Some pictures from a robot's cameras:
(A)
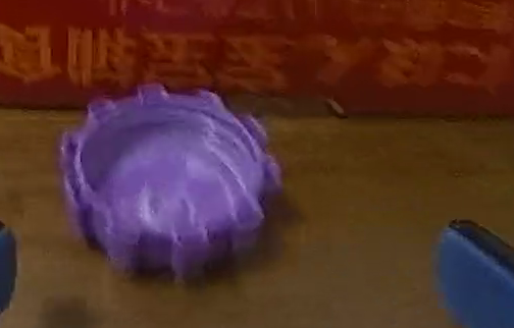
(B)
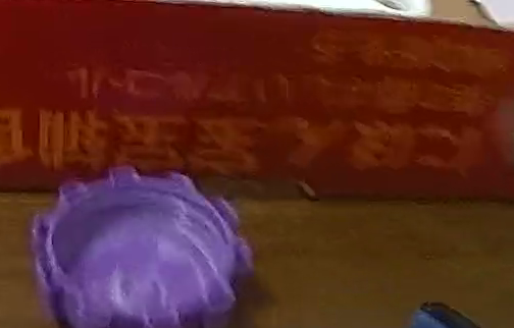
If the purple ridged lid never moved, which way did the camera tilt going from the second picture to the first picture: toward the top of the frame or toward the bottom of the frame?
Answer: toward the bottom of the frame
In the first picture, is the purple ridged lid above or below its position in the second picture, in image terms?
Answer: above
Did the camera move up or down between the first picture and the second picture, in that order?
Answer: up
